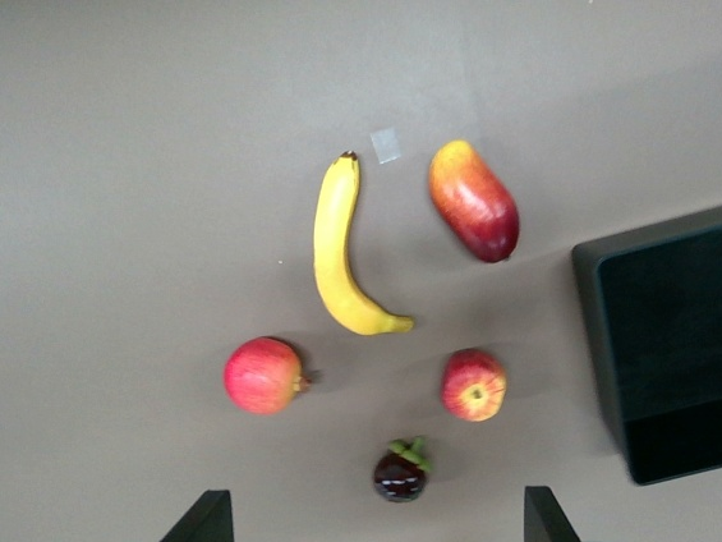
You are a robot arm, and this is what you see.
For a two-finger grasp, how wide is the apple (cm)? 6.6
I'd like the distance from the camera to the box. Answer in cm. 45.0
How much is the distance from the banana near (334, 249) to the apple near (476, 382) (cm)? 19.3
